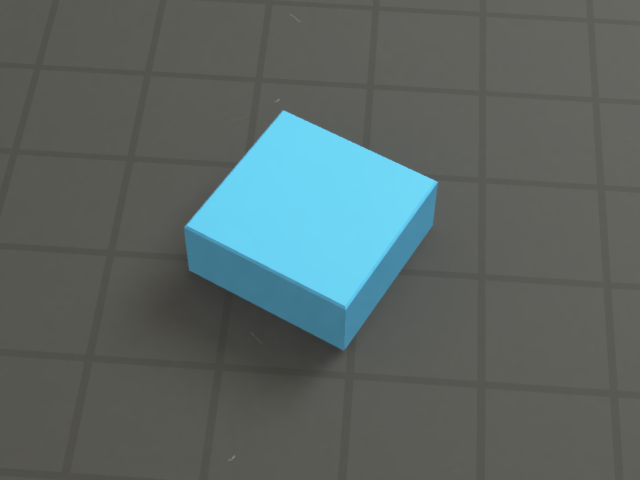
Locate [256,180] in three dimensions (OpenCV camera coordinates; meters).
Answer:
(-0.022, -0.021, 0.478)

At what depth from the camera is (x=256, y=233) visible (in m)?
0.464

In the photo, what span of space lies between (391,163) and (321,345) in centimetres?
7.0

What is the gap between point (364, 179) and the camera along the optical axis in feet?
1.569

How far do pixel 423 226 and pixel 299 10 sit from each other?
129mm

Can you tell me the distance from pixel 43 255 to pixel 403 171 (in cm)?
13.3

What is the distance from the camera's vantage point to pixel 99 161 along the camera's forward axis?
0.517 meters

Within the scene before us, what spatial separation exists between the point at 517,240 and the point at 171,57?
0.529 feet

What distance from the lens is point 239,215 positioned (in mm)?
468

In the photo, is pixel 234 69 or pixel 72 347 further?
pixel 234 69

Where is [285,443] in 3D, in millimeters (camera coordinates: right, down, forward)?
(-11, 67, 446)

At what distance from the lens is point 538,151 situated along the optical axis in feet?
1.711

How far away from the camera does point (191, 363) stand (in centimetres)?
46.4

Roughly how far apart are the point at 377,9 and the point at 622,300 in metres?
0.168

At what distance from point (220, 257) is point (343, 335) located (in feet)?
0.165

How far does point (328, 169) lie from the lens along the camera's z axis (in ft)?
1.577

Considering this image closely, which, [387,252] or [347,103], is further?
[347,103]

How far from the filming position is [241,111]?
53.3 cm

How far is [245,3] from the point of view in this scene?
0.569 meters

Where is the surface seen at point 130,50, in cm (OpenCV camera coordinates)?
(-7.7, -7.7, 55.2)

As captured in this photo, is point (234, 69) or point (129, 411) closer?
point (129, 411)
